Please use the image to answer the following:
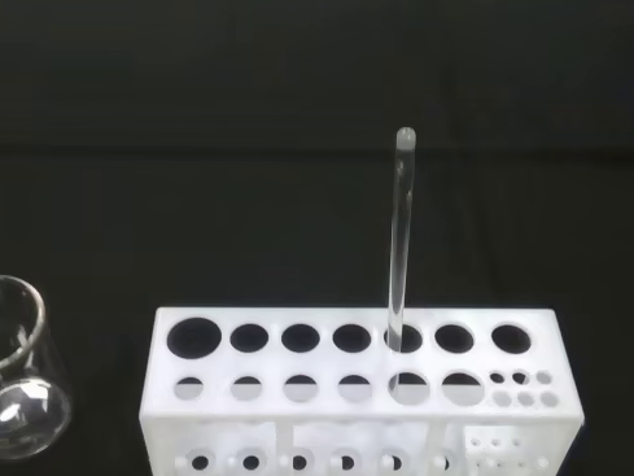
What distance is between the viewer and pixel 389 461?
0.44 metres

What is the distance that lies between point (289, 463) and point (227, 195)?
25.9cm

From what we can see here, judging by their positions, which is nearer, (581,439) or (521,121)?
(581,439)

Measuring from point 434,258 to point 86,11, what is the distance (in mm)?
466

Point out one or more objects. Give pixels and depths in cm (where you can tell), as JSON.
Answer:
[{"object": "rod", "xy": [401, 239], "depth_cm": 35.9}, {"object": "rack", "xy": [358, 420]}]

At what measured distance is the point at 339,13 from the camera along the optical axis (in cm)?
82.9

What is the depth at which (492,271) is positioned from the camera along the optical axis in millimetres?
591

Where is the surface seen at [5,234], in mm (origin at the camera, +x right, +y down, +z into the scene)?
(-236, -3, 601)

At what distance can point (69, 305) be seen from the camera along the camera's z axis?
55.7 centimetres

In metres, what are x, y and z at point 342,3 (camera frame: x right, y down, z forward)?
(0.027, -0.250, 0.843)

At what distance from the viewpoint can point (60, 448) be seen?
484 mm

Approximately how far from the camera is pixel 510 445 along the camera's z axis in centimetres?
47.3

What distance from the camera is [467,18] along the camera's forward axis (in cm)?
82.8

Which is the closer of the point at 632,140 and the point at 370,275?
the point at 370,275

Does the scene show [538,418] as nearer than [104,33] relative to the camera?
Yes

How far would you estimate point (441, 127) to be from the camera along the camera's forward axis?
2.312 feet

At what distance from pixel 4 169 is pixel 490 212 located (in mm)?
397

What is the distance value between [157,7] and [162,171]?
0.844 feet
